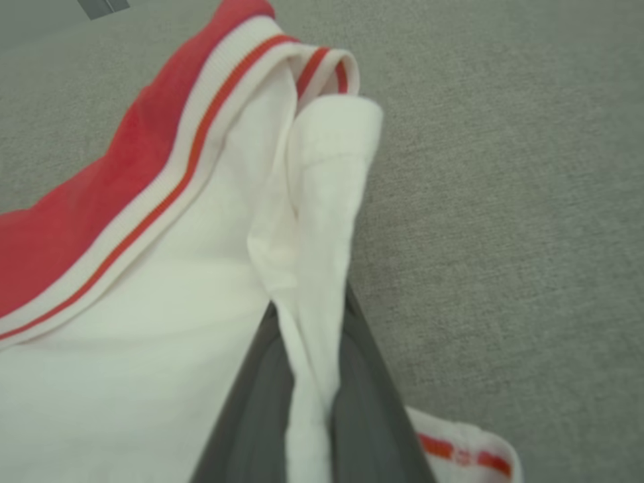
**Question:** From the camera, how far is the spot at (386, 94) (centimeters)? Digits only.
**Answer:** 15.7

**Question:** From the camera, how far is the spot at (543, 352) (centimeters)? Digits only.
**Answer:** 10.1

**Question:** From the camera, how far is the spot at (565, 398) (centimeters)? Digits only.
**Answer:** 9.5

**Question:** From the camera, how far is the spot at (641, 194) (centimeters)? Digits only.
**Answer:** 12.1

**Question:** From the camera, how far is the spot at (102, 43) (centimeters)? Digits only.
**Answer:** 22.6

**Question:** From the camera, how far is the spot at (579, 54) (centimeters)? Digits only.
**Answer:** 16.2

